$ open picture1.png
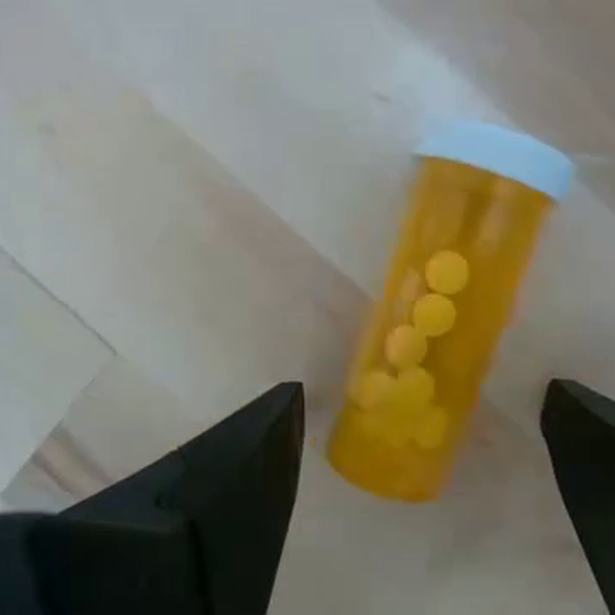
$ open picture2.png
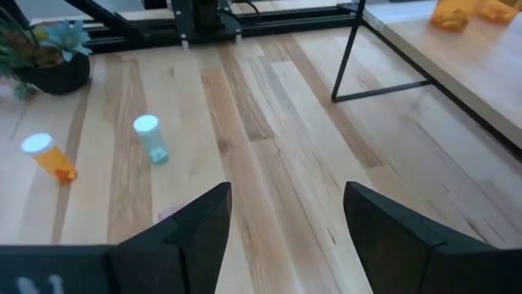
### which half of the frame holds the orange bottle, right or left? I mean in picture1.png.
right

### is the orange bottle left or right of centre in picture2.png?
left

